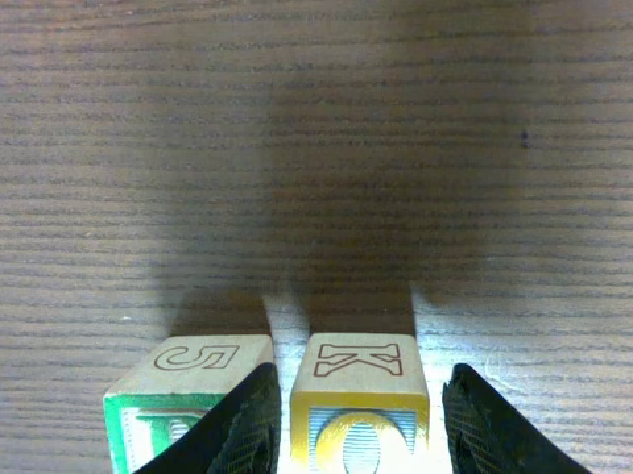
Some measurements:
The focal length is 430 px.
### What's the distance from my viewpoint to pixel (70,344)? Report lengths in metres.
0.129 m

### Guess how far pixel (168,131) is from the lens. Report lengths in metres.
0.113 m

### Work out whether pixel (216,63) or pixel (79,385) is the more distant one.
pixel (79,385)

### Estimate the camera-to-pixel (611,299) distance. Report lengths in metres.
0.106 m

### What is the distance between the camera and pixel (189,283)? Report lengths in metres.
0.121 m

